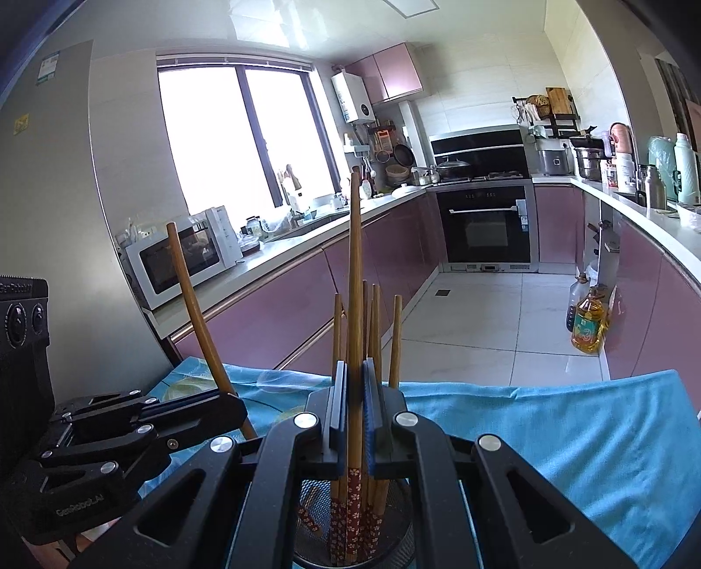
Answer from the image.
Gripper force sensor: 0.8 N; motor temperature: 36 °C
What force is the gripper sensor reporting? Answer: The gripper force sensor reports 0.8 N.
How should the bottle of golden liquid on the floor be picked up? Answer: Upright, with a steady grip.
Camera distance of pixel column 389, row 186, in centimeters? Answer: 253.4 cm.
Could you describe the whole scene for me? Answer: This is a bright kitchen with purple cabinets, pale counters and a tiled floor. A black gripper in the foreground is at a group of wooden chopsticks standing in a dark mesh holder, with a blue cloth behind it. A window, a microwave and a built-in oven are further back.
distance camera pixel column 268, row 318
Measure in centimeters. Answer: The depth is 94.0 cm.
Let me know the depth of pixel column 564, row 170. Measure in centimeters. Answer: 143.7 cm from the camera.
Depth-wise, the microwave @ column 200, row 249 or pixel column 475, row 247: which comes first? Answer: The microwave @ column 200, row 249 is nearer the lens.
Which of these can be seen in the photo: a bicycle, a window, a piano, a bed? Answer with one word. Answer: Window
